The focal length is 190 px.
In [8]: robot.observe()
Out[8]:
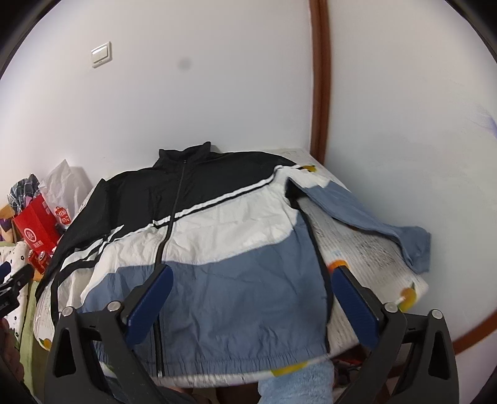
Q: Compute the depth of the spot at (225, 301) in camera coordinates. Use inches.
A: 10.2
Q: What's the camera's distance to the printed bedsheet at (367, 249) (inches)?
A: 13.4
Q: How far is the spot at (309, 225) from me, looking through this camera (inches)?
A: 14.9
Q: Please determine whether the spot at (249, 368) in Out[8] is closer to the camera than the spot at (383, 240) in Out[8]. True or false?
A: true
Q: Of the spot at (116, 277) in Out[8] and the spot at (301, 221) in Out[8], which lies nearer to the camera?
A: spot at (116, 277) in Out[8]
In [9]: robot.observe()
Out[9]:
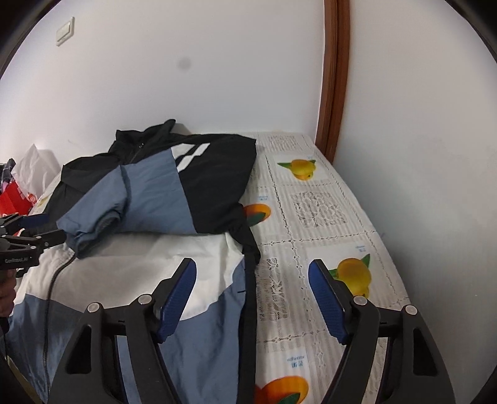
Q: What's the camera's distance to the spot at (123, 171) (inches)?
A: 11.4
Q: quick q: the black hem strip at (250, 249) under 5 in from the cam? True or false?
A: false
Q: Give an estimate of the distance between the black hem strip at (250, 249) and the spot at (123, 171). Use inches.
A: 10.6
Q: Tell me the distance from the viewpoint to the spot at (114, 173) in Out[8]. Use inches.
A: 26.3
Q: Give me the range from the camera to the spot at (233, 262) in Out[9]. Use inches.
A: 8.2
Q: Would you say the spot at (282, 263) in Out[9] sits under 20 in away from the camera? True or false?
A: true
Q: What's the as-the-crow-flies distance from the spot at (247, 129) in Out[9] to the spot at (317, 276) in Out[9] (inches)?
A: 19.4
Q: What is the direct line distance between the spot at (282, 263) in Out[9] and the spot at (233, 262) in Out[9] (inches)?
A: 2.2
